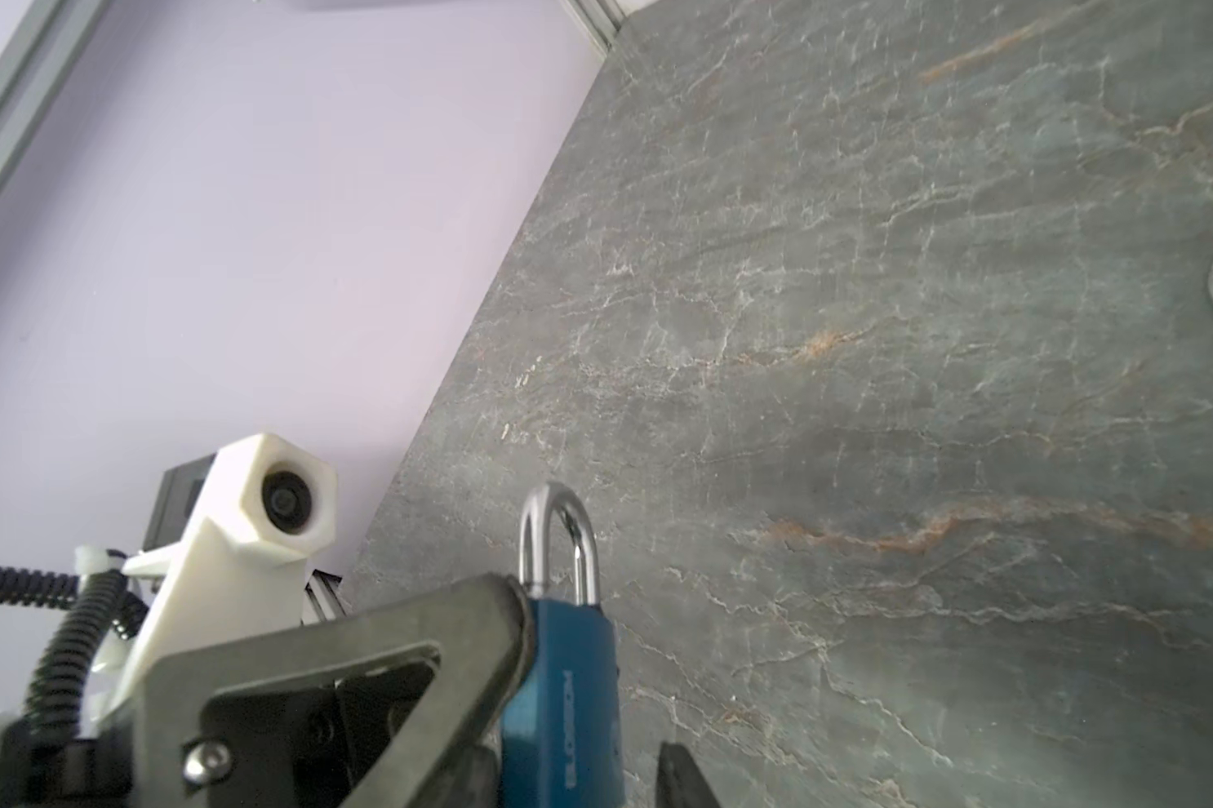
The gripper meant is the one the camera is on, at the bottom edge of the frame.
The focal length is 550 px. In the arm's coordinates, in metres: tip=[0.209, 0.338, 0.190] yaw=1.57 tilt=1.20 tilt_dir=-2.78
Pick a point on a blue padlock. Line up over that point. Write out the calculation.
Blue padlock: at (562, 720)
Where the gripper would land: (569, 776)
Offset right in the picture ~ 0.001 m
Offset up in the picture ~ 0.008 m
Picture right, in the arm's axes = (cos(yaw), sin(yaw)) = (cos(1.57), sin(1.57)) = (0.001, 1.000)
Picture up, in the arm's axes = (-sin(yaw), cos(yaw)) = (-1.000, 0.001)
Move = offset right * picture right + offset up * picture up = 0.001 * (0.001, 1.000) + 0.008 * (-1.000, 0.001) = (-0.008, 0.001) m
Goal = tip + move = (0.209, 0.338) + (-0.008, 0.001) = (0.201, 0.339) m
Distance to move = sqrt((-0.008)**2 + 0.001**2) = 0.008 m
Lined up before the move (within 0.02 m)? 0.008 < 0.02, so yes
